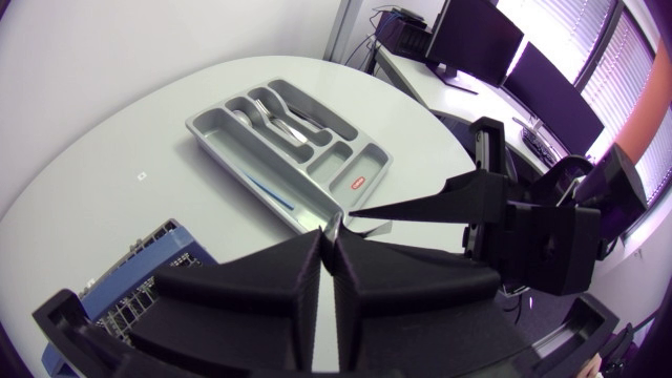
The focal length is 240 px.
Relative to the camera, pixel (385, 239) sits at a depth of 0.421 m.
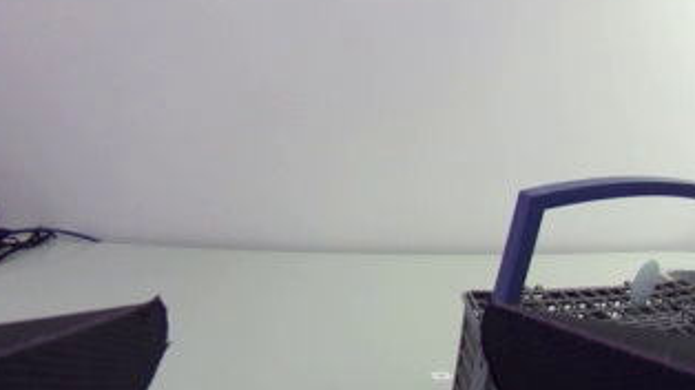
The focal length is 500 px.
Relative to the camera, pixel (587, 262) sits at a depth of 0.805 m.
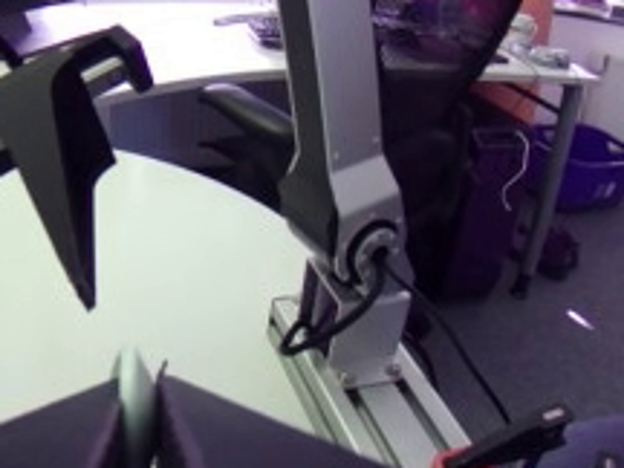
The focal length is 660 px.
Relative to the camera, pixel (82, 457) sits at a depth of 0.062 m.
